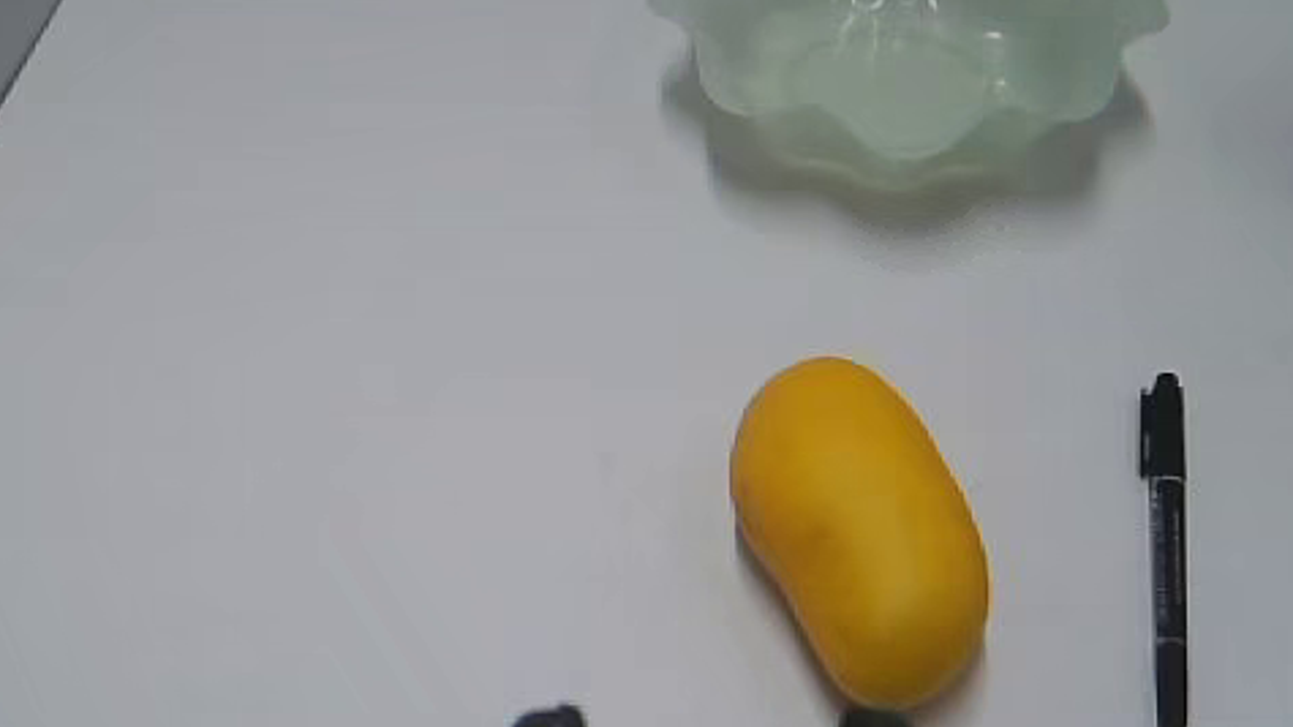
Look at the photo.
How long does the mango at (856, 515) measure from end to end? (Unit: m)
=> 0.108 m.
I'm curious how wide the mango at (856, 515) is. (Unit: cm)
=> 6.0 cm.
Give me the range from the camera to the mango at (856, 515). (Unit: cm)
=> 37.8 cm.
